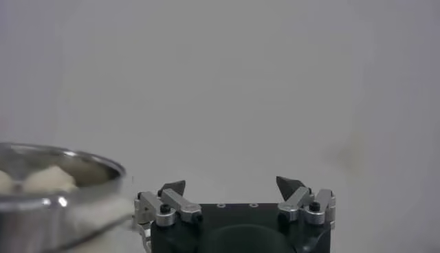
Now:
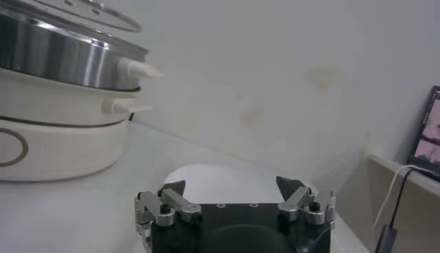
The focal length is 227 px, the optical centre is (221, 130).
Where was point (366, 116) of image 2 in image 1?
[423, 196]
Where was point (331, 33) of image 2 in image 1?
[346, 104]
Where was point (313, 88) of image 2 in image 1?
[340, 169]
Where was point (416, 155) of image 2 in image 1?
out of view
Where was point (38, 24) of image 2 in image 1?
out of view
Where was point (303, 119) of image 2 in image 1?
[336, 209]
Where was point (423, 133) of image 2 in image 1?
out of view
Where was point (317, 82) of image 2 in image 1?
[344, 162]
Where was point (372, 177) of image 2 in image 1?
out of view
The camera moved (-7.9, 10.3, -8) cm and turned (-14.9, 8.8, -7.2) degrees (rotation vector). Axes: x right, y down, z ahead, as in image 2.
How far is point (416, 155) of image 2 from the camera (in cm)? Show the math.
Same point in image 1: out of view, so can't triangulate
Estimated depth ≈ 68.0 cm
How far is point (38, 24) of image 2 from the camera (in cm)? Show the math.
Same point in image 1: out of view, so can't triangulate
Estimated depth ≈ 24.6 cm
